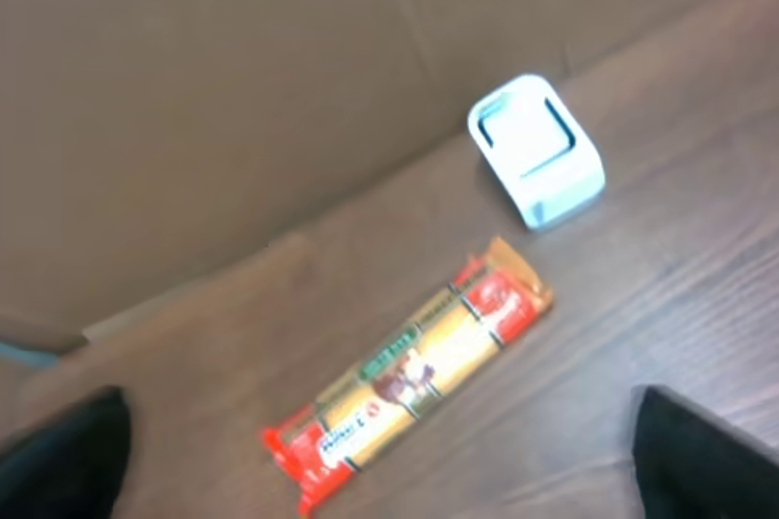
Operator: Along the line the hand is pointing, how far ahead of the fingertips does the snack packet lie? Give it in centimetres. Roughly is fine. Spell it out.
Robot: thirty-three centimetres
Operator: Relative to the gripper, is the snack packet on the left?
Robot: nope
